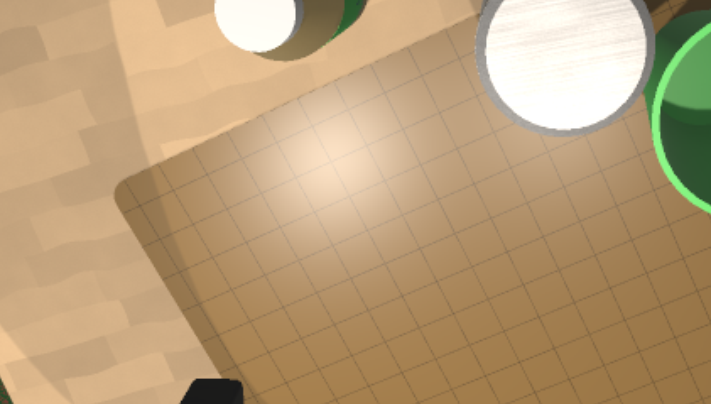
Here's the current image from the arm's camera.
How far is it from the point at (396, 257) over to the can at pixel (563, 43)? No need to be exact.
199 mm
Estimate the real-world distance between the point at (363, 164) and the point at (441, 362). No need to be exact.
124 mm
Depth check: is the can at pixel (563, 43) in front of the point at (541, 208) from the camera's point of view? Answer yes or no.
Yes
